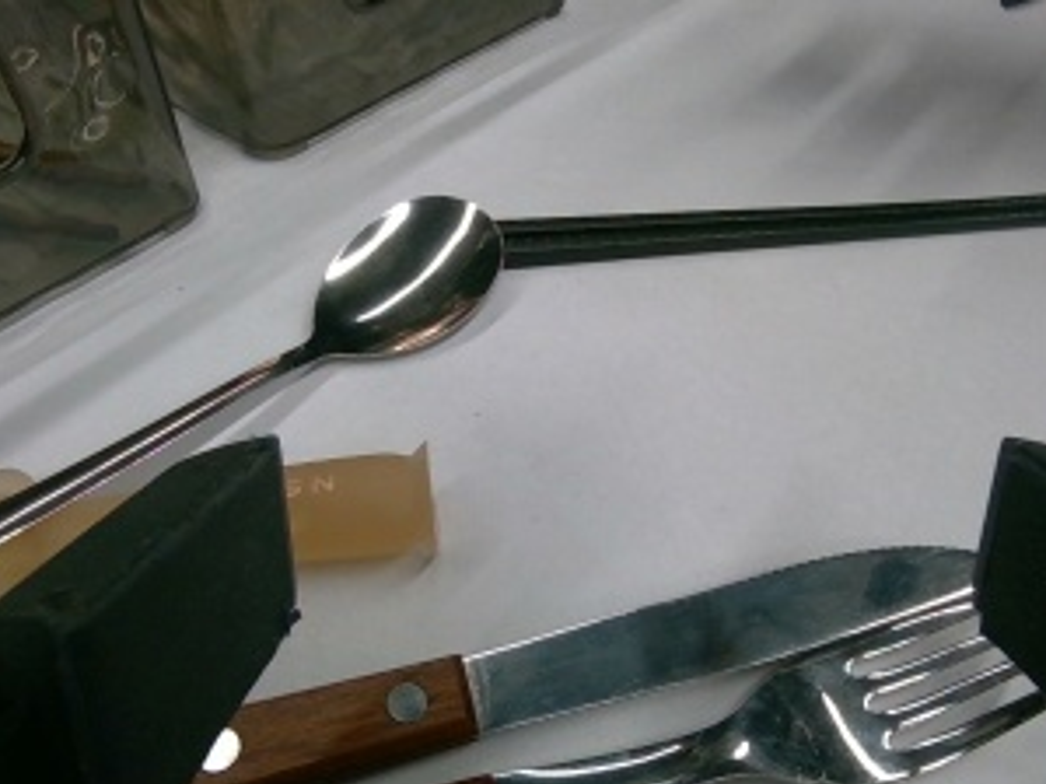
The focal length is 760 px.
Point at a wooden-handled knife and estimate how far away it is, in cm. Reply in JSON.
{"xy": [666, 649], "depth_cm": 12.9}
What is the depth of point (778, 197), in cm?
22.6
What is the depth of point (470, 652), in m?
0.130
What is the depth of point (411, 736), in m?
0.115
